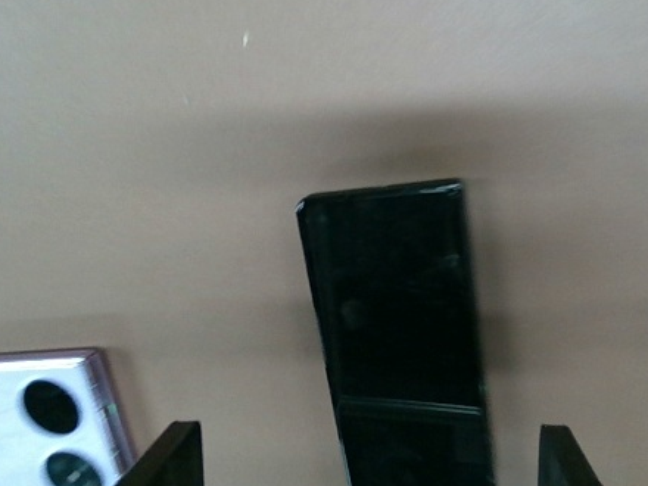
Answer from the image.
Q1. Putting the slab @ (396, 333) and the lavender-white phone @ (40, 430) in a lunchbox without changing their sideways order in the image, on which side does the slab @ (396, 333) end up: right or left?
A1. right

Q2. Would a small leftward shift of the gripper, as seen by the wrist camera, take it toward or away from the lavender-white phone @ (40, 430)?
A2. toward

